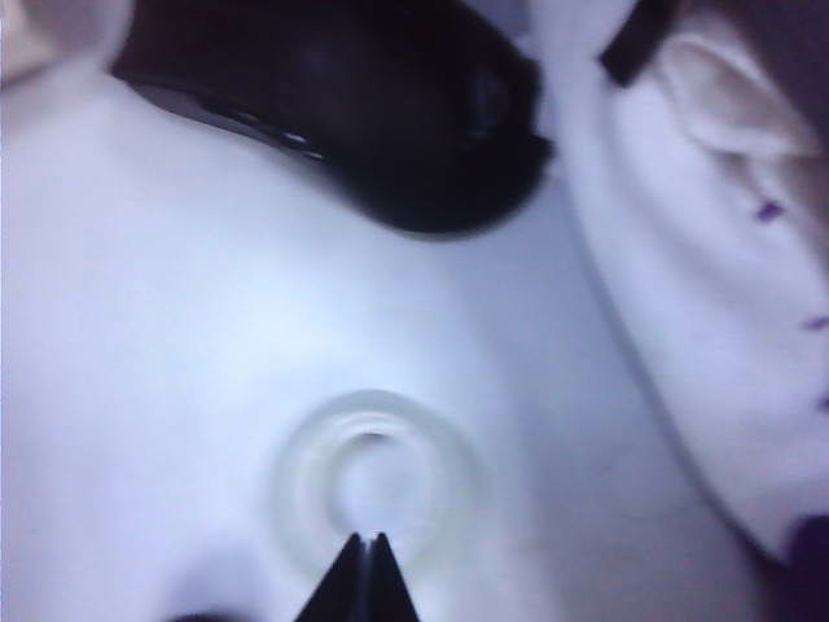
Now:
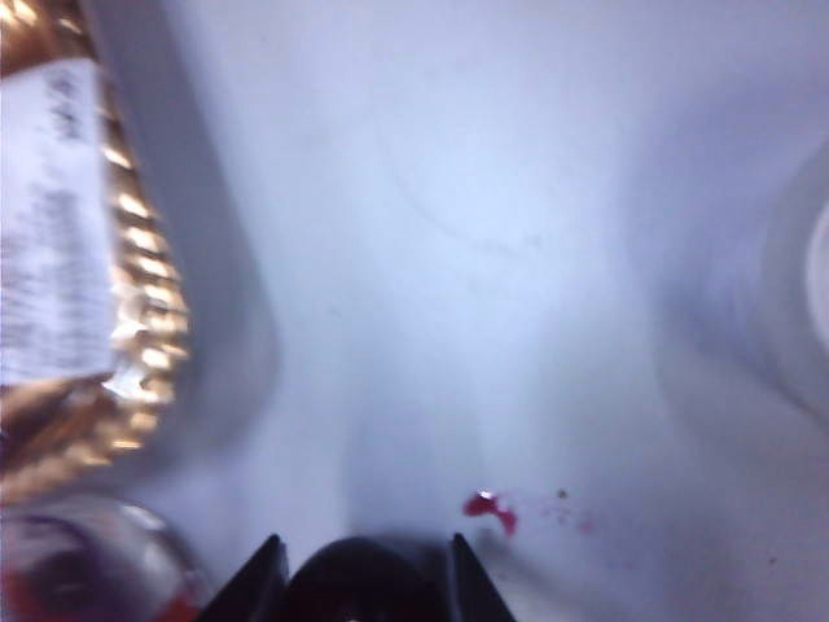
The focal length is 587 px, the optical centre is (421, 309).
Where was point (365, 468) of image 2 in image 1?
out of view
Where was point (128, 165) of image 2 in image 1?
out of view
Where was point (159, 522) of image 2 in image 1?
out of view
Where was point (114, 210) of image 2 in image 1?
out of view
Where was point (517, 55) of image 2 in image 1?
[161, 347]
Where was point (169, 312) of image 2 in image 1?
out of view
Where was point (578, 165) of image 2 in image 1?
[199, 418]
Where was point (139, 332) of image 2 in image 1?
out of view
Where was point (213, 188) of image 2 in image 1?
out of view
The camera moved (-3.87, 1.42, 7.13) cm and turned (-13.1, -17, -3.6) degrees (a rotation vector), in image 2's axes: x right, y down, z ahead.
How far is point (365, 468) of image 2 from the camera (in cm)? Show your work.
Match in image 1: out of view, so can't triangulate
Depth ≈ 11.9 cm
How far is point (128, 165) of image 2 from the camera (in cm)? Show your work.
Match in image 1: out of view, so can't triangulate
Depth ≈ 11.2 cm
